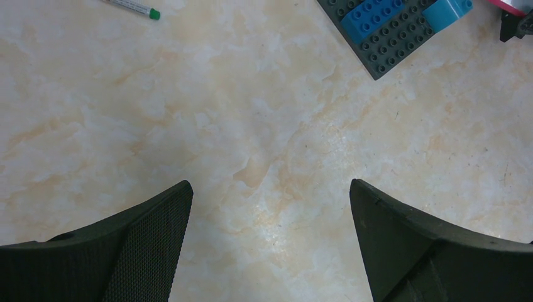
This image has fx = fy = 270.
Query: If you nudge a selection box from the blue brick @ <374, 19> to the green marker cap @ <154, 14> on this image using arrow keys, do you press left or right?
Result: Left
Query: Tap the blue brick @ <374, 19> on its right side, camera view. Does the blue brick @ <374, 19> end up farther or closer, relative to the green marker cap @ <154, 14>?
Result: Closer
